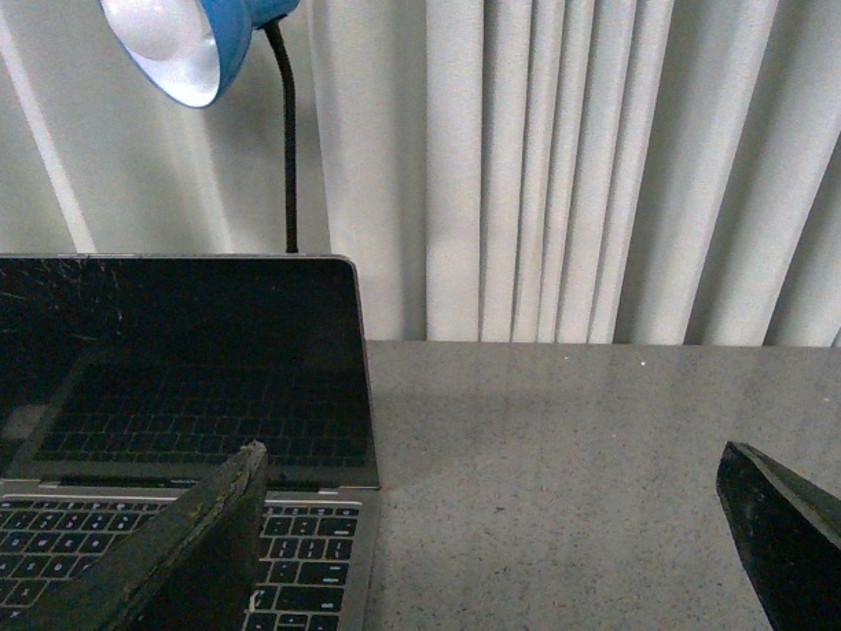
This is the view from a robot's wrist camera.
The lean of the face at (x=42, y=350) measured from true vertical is 11°.
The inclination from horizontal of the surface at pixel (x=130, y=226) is 87°.
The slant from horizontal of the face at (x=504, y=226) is 85°.
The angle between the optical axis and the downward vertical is 61°.
